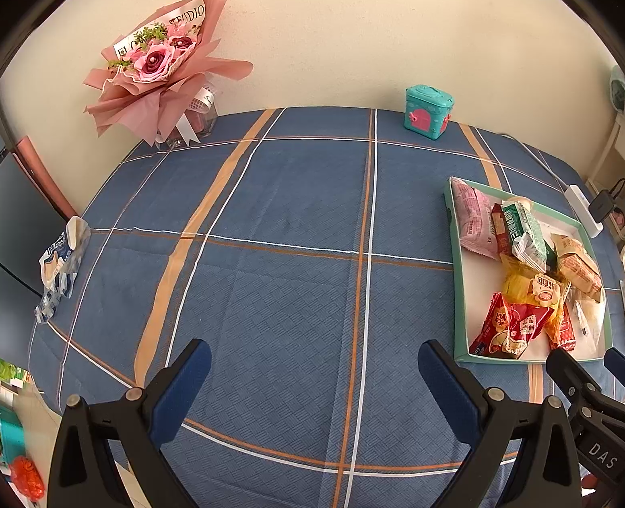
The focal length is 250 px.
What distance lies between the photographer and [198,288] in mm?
253

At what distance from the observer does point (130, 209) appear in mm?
357

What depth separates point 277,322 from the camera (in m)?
0.23

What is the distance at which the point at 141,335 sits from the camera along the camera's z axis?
22.5cm

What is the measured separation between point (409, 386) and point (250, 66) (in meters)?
0.53

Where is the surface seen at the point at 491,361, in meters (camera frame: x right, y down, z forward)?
(0.160, 0.093, 0.162)

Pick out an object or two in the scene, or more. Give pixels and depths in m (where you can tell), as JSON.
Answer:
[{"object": "pink bouquet", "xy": [161, 75]}, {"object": "tray", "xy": [459, 300], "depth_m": 0.204}, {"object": "crumpled wrapper", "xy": [60, 264]}, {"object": "teal toy box", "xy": [427, 111], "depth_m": 0.344}, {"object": "red packet", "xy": [511, 329], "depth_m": 0.155}]

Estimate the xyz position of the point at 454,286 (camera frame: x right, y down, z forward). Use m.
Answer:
(0.148, 0.032, 0.227)

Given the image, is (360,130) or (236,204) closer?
(236,204)

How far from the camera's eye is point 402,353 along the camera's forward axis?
0.20 meters

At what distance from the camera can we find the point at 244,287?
250 mm

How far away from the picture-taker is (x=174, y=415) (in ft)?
0.21

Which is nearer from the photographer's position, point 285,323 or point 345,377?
point 345,377

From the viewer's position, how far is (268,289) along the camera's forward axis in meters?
0.25

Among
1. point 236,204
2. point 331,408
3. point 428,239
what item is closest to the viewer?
point 331,408

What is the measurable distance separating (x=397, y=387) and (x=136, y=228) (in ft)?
1.36

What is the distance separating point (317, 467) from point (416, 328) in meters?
0.15

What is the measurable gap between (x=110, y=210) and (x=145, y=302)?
282 mm
